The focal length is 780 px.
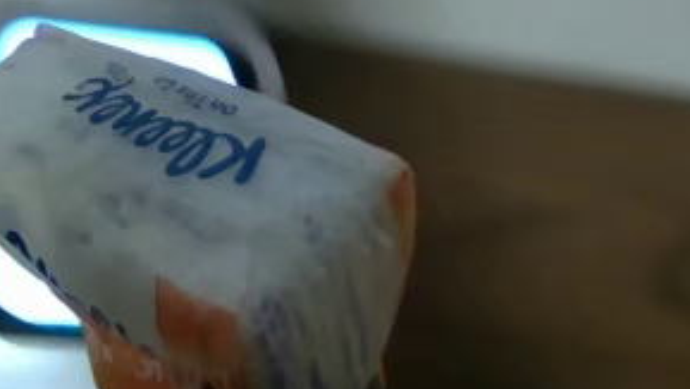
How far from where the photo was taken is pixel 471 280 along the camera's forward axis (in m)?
0.319

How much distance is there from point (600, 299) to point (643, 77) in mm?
113

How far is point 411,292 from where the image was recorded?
30.9 centimetres

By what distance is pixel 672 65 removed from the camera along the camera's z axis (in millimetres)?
371

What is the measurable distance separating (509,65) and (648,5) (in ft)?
0.208

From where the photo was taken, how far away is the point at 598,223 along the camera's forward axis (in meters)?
0.348

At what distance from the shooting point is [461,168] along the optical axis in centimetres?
33.9

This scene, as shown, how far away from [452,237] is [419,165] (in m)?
0.033

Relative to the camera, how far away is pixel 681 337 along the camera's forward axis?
338mm

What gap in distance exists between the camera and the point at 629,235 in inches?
13.79

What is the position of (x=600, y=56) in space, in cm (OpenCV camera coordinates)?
(11.6, -6.4, 36.2)

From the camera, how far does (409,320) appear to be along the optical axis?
0.304 meters

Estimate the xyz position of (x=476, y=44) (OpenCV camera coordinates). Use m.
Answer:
(0.059, -0.068, 0.355)

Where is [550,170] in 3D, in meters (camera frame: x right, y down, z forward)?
(0.090, -0.011, 0.351)

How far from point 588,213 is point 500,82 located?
0.070 m

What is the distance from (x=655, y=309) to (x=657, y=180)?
0.204 feet

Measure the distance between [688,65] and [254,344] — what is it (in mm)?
356

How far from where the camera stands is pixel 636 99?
1.248 ft
